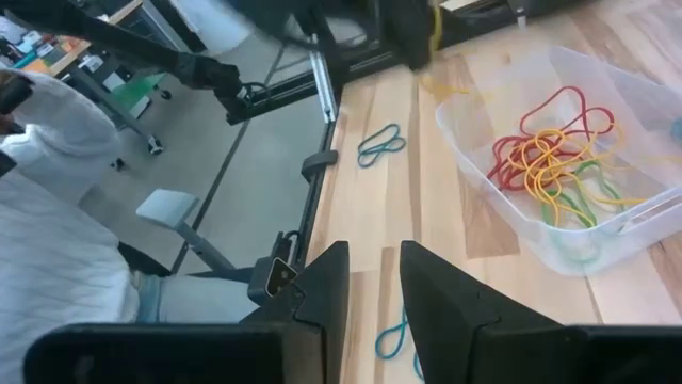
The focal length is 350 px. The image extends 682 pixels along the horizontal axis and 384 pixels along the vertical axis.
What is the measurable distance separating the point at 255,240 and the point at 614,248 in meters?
1.639

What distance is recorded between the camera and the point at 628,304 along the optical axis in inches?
9.85

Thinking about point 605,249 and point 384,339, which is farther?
point 384,339

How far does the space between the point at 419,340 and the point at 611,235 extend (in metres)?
0.219

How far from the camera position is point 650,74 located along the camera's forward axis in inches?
14.44

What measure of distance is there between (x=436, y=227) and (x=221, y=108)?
3.115 metres

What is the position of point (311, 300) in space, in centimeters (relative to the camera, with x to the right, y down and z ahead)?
(-0.6, 2.0, 6.7)

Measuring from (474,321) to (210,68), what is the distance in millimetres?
719

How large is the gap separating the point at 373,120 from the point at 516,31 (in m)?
0.253

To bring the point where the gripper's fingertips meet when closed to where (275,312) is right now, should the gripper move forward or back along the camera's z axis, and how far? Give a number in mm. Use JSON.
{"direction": "back", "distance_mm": 46}

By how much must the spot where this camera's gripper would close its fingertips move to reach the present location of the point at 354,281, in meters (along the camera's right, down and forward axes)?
(0.002, 0.073, 0.260)

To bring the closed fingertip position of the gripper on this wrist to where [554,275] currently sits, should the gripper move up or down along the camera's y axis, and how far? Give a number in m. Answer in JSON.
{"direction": "down", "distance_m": 0.048}

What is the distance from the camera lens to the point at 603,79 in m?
0.390

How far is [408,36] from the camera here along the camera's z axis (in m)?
0.230

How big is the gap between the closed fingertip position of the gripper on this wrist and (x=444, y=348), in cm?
4.1

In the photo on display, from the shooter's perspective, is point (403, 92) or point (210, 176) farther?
point (210, 176)

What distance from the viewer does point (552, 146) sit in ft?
1.172

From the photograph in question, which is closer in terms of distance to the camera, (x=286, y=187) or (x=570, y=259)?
(x=570, y=259)

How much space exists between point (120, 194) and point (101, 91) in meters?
0.950

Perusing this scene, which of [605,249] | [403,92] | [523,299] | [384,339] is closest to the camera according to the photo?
[605,249]

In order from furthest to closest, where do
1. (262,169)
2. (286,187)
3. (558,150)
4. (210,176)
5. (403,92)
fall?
(210,176) > (262,169) > (286,187) > (403,92) > (558,150)

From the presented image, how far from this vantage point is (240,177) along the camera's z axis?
2.215 meters

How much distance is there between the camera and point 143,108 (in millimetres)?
3957

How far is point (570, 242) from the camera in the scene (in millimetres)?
233

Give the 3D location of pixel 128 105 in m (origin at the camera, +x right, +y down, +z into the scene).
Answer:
(-2.096, -0.882, 3.364)

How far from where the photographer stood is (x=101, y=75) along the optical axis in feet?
10.535

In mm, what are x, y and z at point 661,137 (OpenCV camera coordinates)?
(295, -54, 317)
